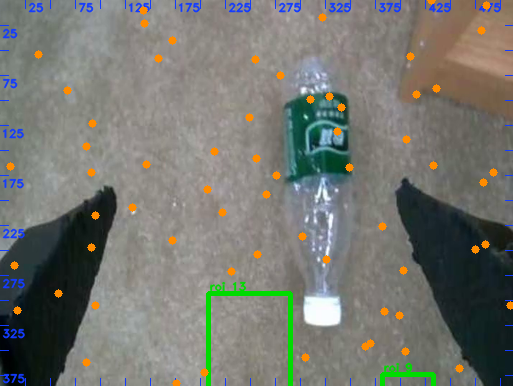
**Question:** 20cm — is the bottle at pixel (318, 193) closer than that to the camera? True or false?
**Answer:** False

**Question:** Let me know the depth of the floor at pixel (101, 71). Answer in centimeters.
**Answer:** Approximately 39.3cm

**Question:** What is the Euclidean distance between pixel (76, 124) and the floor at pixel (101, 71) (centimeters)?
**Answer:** Approximately 5.3cm

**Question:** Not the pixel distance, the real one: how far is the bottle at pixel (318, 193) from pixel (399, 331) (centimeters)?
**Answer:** Approximately 13.4cm

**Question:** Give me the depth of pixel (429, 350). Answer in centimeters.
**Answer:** Approximately 34.3cm

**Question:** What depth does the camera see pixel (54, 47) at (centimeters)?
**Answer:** Approximately 39.1cm

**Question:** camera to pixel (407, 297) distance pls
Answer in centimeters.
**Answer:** Approximately 35.0cm

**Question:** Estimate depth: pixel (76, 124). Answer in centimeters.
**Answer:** Approximately 38.5cm

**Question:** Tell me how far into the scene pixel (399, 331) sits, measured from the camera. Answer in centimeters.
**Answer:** Approximately 34.7cm

